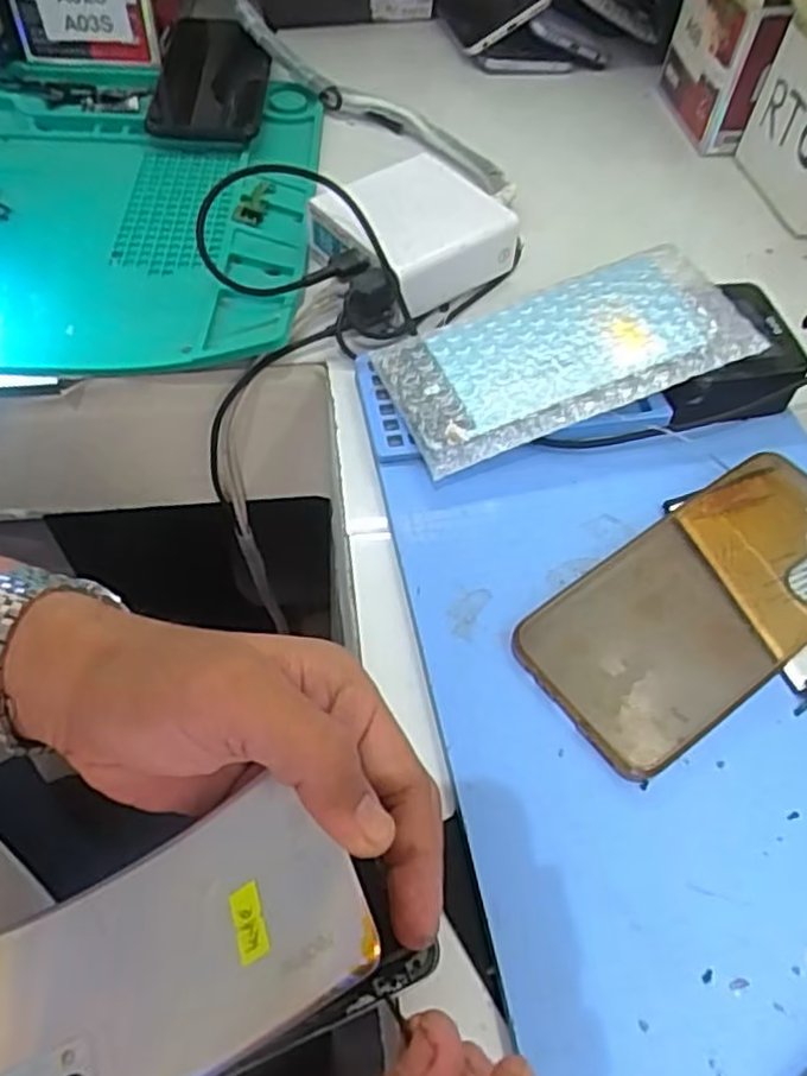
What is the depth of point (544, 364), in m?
0.39
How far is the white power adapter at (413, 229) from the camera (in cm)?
45.1
